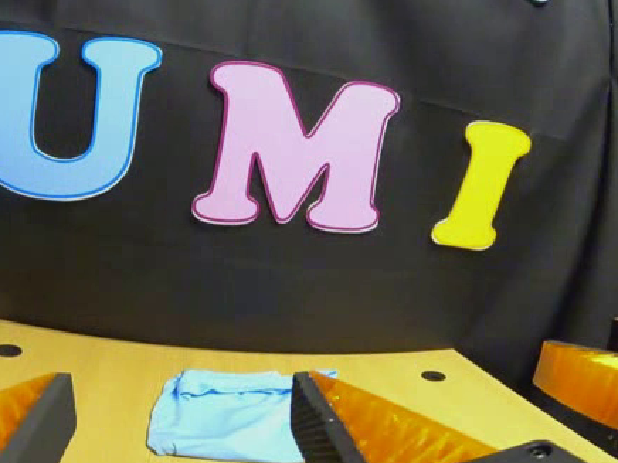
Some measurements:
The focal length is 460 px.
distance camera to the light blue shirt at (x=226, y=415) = 0.66 meters
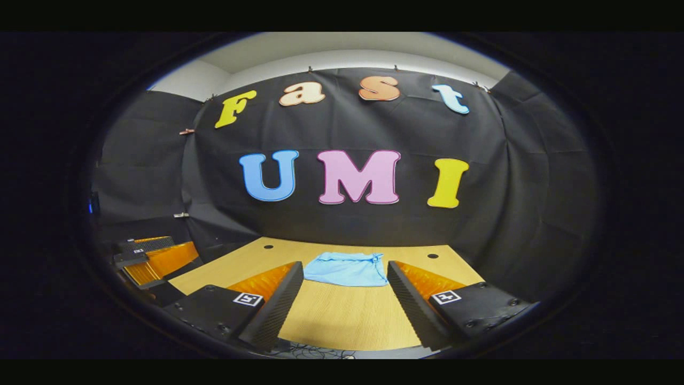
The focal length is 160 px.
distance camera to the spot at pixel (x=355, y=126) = 0.63 meters
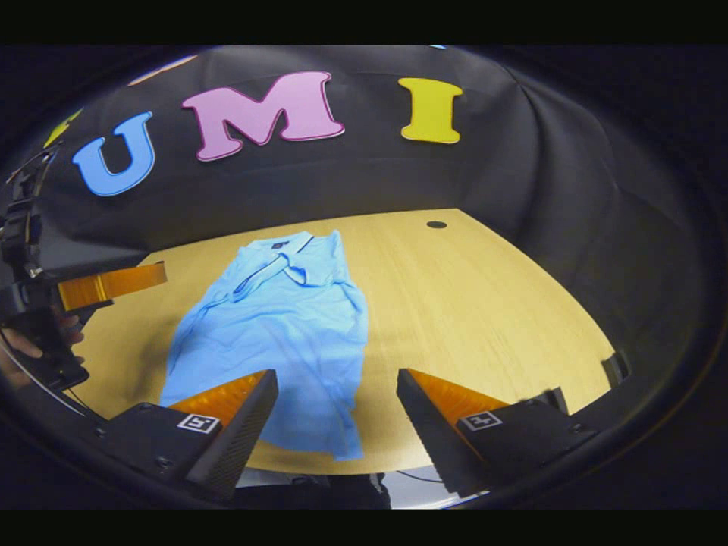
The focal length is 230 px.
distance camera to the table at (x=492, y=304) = 0.34 meters
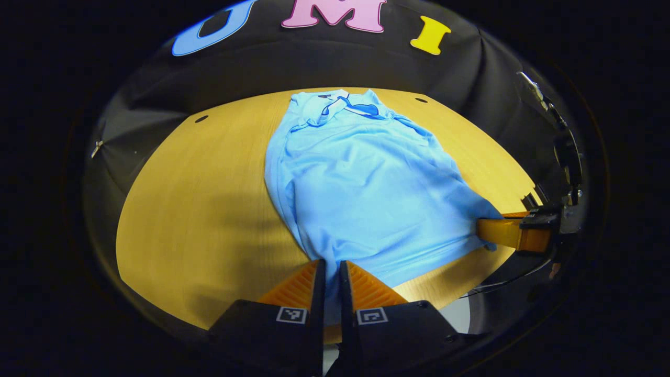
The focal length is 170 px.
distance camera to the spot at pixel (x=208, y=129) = 0.33 meters
